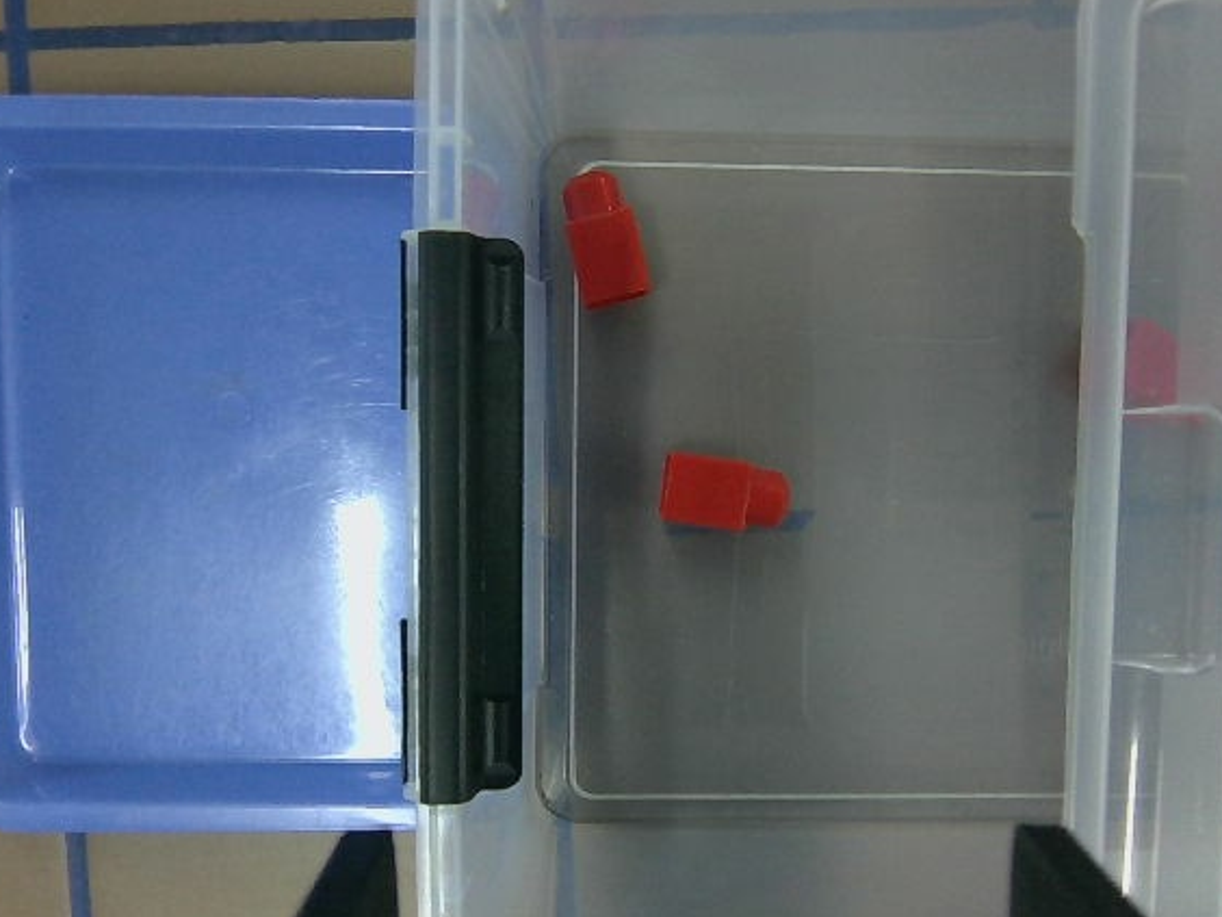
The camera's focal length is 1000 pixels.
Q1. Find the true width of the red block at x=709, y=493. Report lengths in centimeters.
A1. approximately 3.1 centimeters

